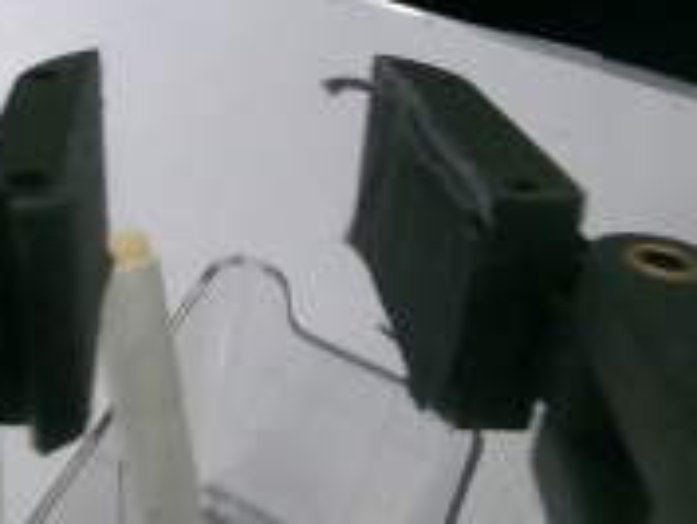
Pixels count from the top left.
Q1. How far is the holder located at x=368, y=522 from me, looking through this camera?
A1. 10.0 in.

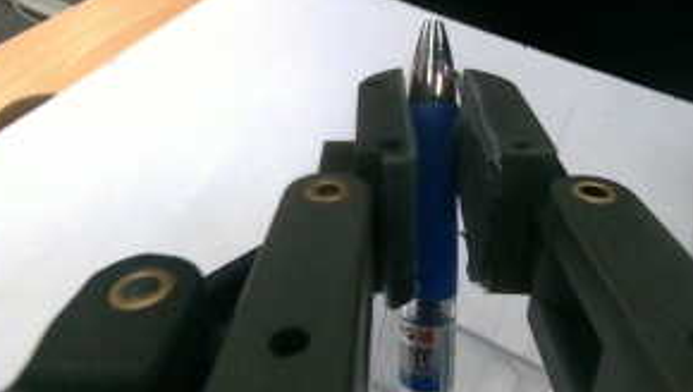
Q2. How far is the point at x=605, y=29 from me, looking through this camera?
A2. 38.3 in.

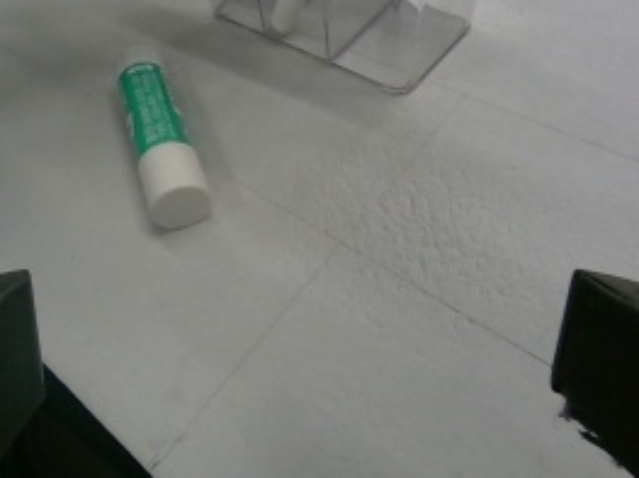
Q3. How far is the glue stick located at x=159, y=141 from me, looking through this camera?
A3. 8.3 in.

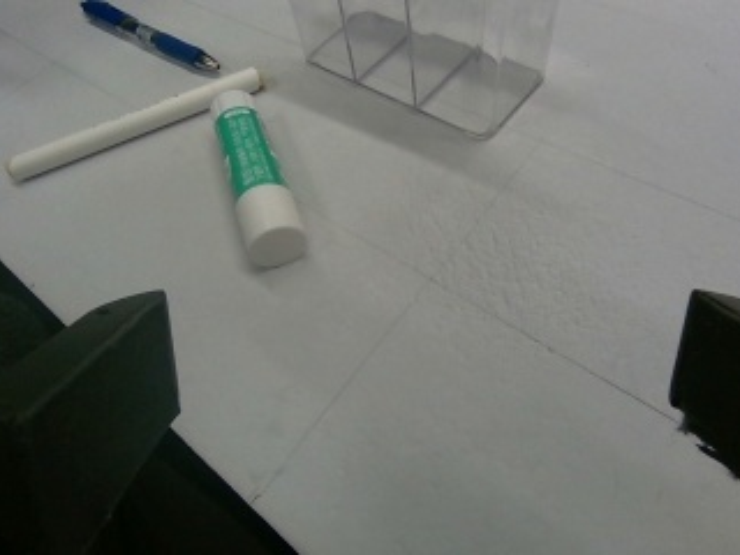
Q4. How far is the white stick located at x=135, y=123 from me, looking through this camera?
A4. 10.8 in.

